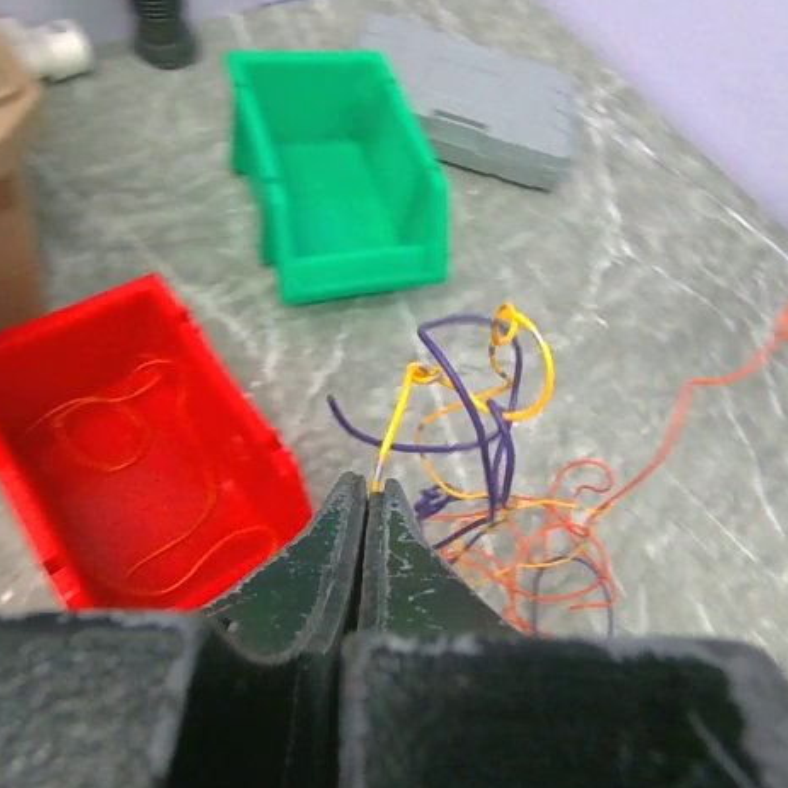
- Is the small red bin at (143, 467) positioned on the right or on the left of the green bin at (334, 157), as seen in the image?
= left
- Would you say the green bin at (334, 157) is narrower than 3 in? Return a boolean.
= false
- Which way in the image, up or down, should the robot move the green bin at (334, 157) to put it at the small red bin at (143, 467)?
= down
